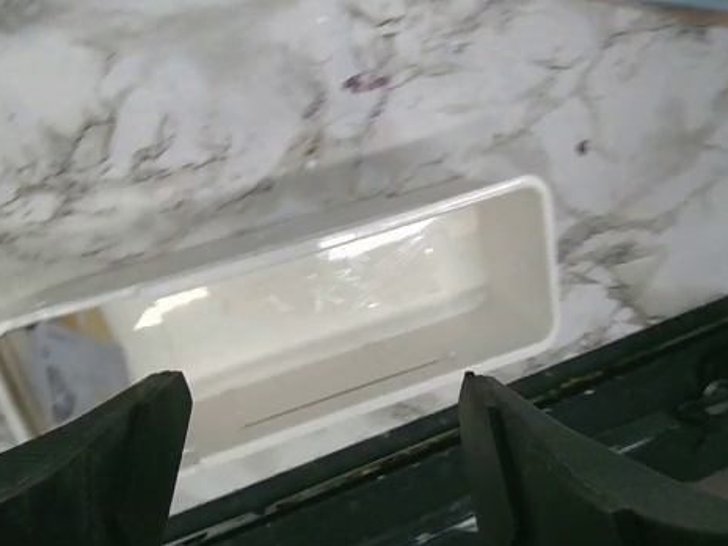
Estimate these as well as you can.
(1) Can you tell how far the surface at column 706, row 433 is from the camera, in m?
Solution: It's 0.486 meters away.
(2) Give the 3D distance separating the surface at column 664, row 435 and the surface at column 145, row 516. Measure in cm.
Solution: roughly 45.7 centimeters
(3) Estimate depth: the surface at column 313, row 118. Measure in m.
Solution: I'd estimate 0.326 meters.
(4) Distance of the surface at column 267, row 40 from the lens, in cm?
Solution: Maybe 30.9 centimeters.
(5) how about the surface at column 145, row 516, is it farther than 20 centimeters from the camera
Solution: no
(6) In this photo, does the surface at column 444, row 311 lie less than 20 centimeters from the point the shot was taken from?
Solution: no
